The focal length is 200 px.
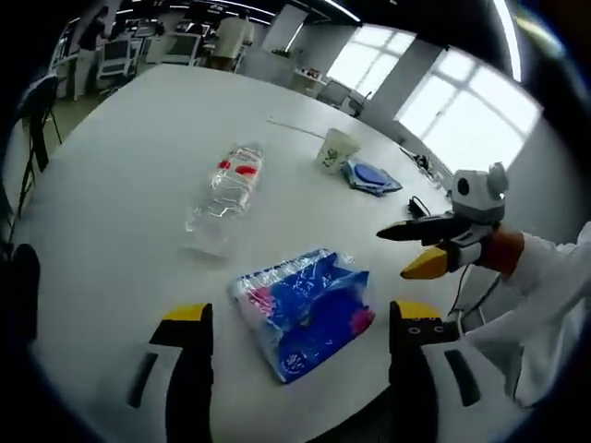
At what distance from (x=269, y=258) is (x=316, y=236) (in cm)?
7.9

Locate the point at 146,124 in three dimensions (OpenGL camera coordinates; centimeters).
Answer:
(-28.4, 17.4, -23.8)

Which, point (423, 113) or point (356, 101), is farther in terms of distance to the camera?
point (356, 101)

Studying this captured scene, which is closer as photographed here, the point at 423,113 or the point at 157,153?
the point at 157,153

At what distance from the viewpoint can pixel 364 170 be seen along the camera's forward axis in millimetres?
475

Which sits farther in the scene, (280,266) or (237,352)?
(280,266)

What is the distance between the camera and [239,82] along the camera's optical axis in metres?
0.630

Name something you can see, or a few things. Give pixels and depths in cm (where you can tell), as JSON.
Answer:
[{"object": "white table", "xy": [129, 185]}, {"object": "flat blue pouch", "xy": [372, 176], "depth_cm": 47.1}, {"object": "paper cup", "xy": [337, 150], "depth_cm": 35.3}, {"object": "clear plastic bottle", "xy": [226, 198]}, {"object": "blue plastic packet", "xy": [303, 312], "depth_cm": 16.0}]

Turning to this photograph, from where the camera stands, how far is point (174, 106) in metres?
0.312

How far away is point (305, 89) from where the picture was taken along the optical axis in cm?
269.9

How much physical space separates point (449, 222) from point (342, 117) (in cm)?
96.8

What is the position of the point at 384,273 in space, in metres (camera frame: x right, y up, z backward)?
(0.129, -0.084, -0.275)

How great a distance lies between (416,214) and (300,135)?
1.284 ft

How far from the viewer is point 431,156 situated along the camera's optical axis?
80.34 inches

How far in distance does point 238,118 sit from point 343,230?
0.340 metres

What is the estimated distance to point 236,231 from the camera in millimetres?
205

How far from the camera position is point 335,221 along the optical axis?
0.985 feet

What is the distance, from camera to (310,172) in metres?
0.367
